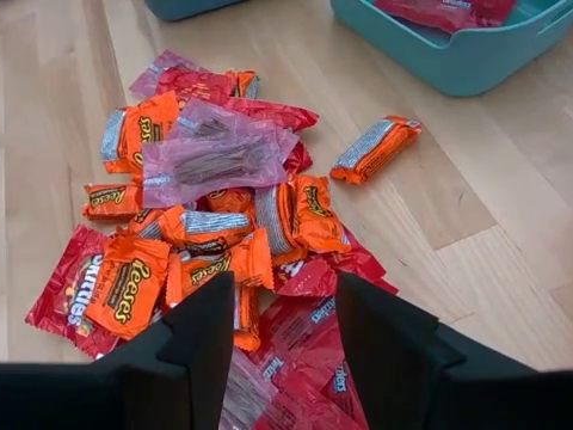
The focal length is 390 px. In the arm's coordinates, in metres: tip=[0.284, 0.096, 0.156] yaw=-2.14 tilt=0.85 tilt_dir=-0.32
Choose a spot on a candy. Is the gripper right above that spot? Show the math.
Candy: pixel (394, 131)
Where the gripper would land: (337, 355)
Offset right in the image: about 0.059 m
Offset up in the image: about 0.156 m
Image right, in the arm's axes = (cos(yaw), sin(yaw)) = (cos(-2.14), sin(-2.14)) = (-0.539, -0.842)
Image up, in the arm's axes = (-sin(yaw), cos(yaw)) = (0.842, -0.539)
Move = offset right * image right + offset up * image up = 0.059 * (-0.539, -0.842) + 0.156 * (0.842, -0.539) = (0.100, -0.134) m
Target = tip + move = (0.284, 0.096) + (0.100, -0.134) = (0.384, -0.038) m
Distance to move = sqrt(0.100^2 + (-0.134)^2) = 0.167 m
Lined up (within 0.02 m)? 0.167 >= 0.02, so no
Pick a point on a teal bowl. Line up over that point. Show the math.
Teal bowl: pixel (466, 60)
Where the gripper would land: (337, 355)
Offset right in the image: about 0.112 m
Offset up in the image: about 0.189 m
Image right, in the arm's axes = (cos(yaw), sin(yaw)) = (cos(-2.14), sin(-2.14)) = (-0.539, -0.842)
Image up, in the arm's axes = (-sin(yaw), cos(yaw)) = (0.842, -0.539)
Move = offset right * image right + offset up * image up = 0.112 * (-0.539, -0.842) + 0.189 * (0.842, -0.539) = (0.099, -0.196) m
Target = tip + move = (0.284, 0.096) + (0.099, -0.196) = (0.383, -0.100) m
Distance to move = sqrt(0.099^2 + (-0.196)^2) = 0.220 m
Already lined up (within 0.02 m)? 0.220 >= 0.02, so no
